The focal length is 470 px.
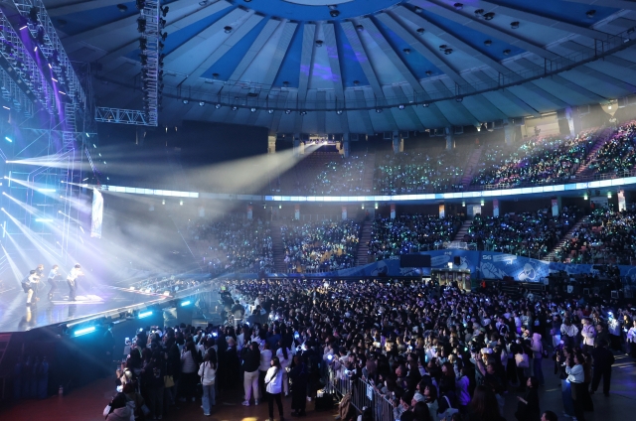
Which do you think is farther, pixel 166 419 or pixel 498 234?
pixel 498 234

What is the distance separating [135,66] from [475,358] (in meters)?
25.5

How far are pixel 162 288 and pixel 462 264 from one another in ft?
63.2

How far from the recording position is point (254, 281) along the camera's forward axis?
28.7 meters

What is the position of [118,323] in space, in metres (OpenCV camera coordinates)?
(-5.94, 3.37, 14.06)

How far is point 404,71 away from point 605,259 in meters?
15.3

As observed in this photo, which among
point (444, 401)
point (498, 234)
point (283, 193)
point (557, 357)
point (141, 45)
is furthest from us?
point (283, 193)

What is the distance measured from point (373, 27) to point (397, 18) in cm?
130

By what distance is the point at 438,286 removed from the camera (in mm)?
27266

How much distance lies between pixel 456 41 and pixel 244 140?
21.4 meters

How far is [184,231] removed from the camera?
40.2 metres

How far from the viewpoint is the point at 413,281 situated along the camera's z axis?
31.1 meters

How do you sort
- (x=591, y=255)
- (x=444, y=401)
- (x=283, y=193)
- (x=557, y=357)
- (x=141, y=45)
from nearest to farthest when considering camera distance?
(x=444, y=401) < (x=557, y=357) < (x=141, y=45) < (x=591, y=255) < (x=283, y=193)

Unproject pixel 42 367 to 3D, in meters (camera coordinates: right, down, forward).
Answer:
(-6.30, 3.60, 10.77)

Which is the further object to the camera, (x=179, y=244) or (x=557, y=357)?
(x=179, y=244)

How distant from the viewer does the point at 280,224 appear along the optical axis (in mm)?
43875

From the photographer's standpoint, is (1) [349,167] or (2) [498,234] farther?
(1) [349,167]

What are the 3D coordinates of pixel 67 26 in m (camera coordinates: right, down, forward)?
(-11.43, -8.40, 21.47)

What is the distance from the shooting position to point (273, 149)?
45.5 meters

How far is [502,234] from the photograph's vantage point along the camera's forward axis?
33969mm

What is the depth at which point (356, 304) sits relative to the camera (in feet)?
61.0

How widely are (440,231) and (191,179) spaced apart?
21420mm

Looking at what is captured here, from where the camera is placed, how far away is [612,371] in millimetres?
12805
